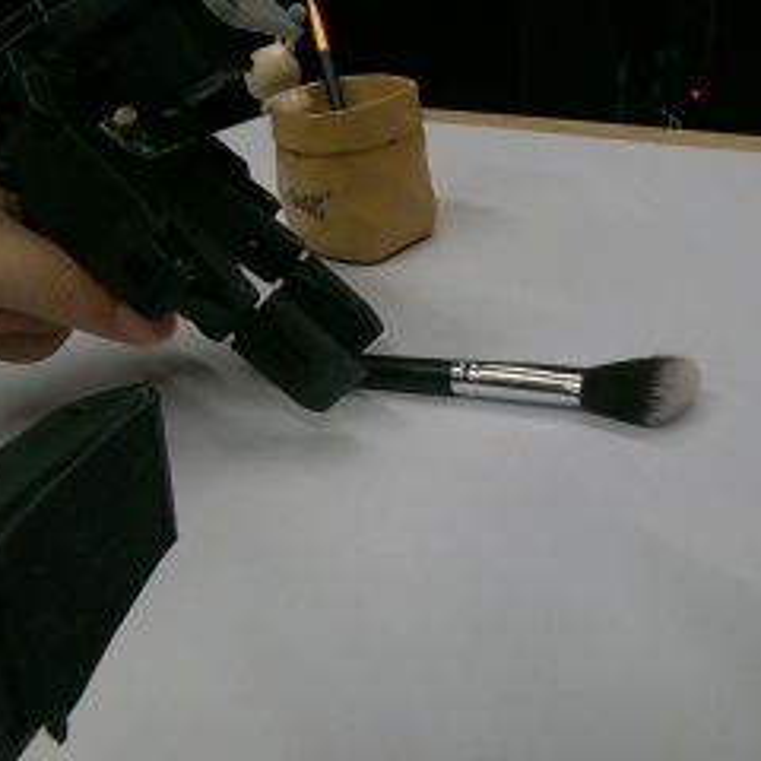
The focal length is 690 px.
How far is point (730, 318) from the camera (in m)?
0.27
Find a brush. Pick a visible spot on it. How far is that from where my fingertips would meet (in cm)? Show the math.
Where the fingertips would meet: pixel (497, 420), depth ≈ 11.2 cm
Brush: pixel (534, 382), depth ≈ 23.0 cm
Forward = object depth − fingertip depth = 23.0 − 11.2 = 11.8 cm
Right of the fingertips ≈ 2.2 cm
Down from the fingertips ≈ -0.6 cm
Straight-line distance = √(forward² + right² + down²) = √(11.8² + 2.2² + (-0.6)²) = 12.0 cm
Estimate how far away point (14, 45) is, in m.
0.19
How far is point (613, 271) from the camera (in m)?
0.31
